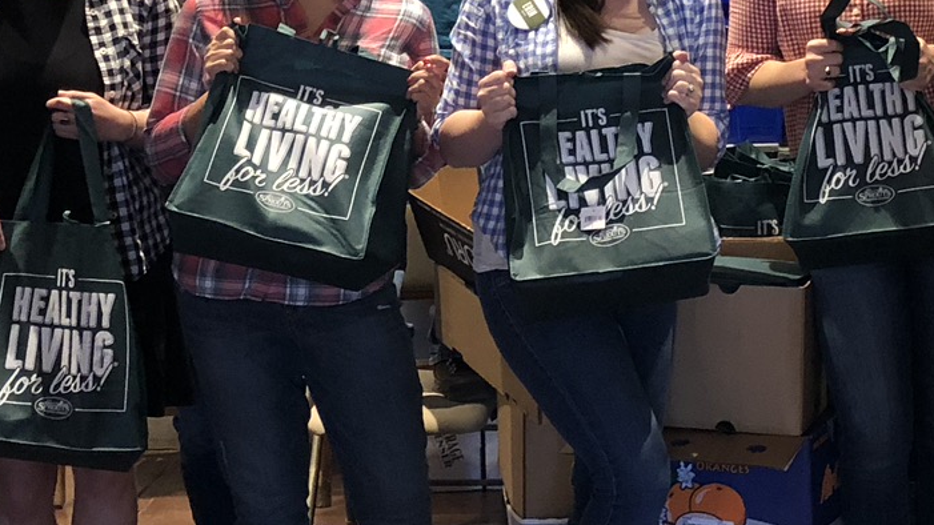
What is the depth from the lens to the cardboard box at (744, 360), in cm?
361.1
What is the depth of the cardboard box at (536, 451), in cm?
383.8
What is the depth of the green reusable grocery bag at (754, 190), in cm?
380.5
